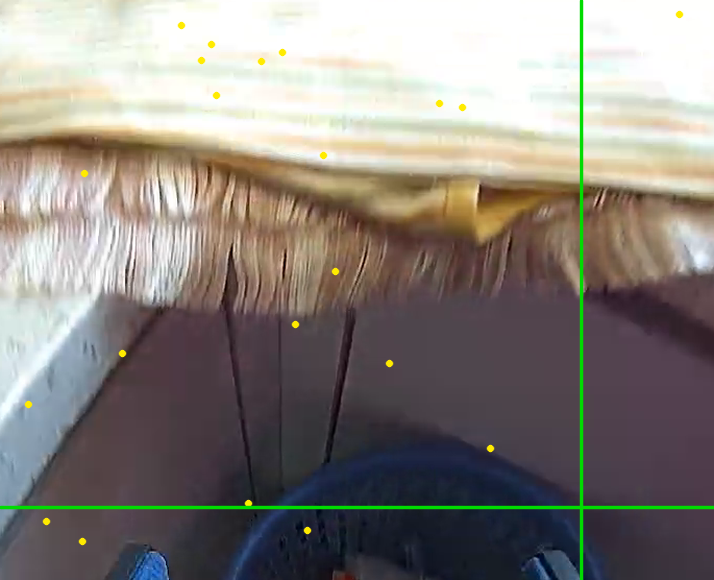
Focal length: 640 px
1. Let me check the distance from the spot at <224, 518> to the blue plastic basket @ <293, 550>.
Approx. 7.9 centimetres.
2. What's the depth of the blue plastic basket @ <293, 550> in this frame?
Approx. 41.8 centimetres.
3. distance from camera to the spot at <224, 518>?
Approx. 47.0 centimetres.
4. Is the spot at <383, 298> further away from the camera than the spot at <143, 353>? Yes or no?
No.
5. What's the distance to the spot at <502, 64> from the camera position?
Approx. 21.1 centimetres.
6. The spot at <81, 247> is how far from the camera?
Approx. 16.4 centimetres.
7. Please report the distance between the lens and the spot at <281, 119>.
Approx. 18.6 centimetres.
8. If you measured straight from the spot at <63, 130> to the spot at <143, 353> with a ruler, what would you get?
Approx. 9.8 centimetres.
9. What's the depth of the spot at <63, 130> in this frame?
Approx. 17.3 centimetres.
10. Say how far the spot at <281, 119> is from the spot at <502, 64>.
Approx. 8.1 centimetres.
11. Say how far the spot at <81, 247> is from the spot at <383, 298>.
Approx. 9.4 centimetres.
